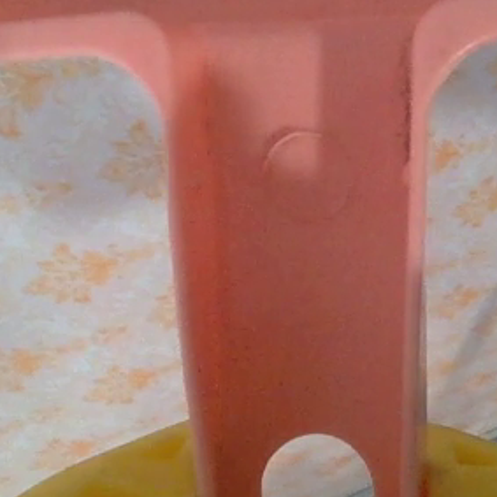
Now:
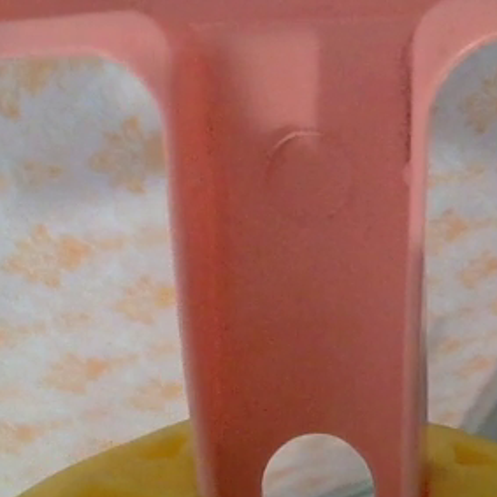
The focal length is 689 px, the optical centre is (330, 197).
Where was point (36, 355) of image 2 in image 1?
[78, 372]
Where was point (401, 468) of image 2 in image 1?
on the gripper
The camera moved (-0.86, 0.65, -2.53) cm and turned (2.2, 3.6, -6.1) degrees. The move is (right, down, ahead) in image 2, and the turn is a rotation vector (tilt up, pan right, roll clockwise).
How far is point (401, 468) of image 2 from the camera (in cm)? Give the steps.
In image 1: it moves with the camera, so can't triangulate
Depth by eye ≈ 7.0 cm
